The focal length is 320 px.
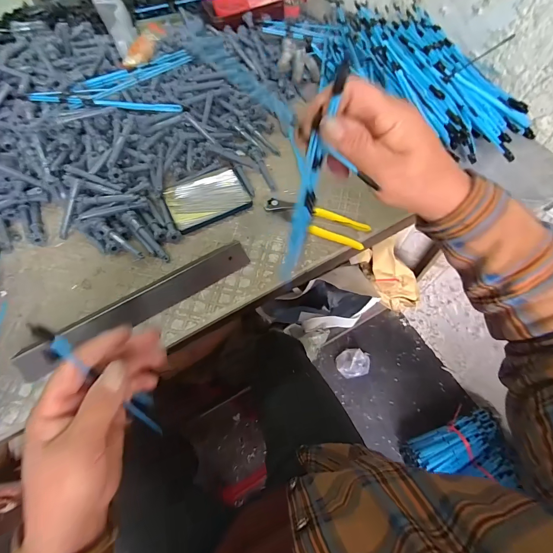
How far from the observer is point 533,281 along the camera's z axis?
24.2 centimetres

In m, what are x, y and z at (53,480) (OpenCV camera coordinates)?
(-0.140, 0.128, 0.198)

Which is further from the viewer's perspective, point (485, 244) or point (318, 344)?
point (318, 344)

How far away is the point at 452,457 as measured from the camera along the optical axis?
912 millimetres

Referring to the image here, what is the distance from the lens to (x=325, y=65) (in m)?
0.627

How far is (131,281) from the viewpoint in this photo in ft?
1.514

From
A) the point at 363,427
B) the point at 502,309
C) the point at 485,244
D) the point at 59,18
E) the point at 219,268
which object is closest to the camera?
the point at 485,244

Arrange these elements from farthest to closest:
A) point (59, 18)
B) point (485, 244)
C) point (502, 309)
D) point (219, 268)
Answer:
point (59, 18)
point (219, 268)
point (502, 309)
point (485, 244)

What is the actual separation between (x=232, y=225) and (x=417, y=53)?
44.0cm

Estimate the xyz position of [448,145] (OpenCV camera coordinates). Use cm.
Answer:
(28.6, -21.7, 52.5)

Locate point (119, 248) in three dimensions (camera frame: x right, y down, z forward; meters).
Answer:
(-0.239, -0.043, 0.480)

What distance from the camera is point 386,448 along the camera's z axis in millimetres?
1015

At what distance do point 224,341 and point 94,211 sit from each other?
2.385 ft

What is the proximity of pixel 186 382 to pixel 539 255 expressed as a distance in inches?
47.01

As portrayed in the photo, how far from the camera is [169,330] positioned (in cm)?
42.4

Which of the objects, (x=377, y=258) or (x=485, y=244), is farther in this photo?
(x=377, y=258)

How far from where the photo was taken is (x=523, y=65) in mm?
538

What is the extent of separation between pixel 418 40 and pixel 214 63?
37.6 centimetres

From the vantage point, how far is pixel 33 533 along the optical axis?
0.205m

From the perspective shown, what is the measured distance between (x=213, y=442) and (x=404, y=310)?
825mm

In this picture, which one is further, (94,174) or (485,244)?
(94,174)

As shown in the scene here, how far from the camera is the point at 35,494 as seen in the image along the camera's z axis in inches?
7.80

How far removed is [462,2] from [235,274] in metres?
0.645
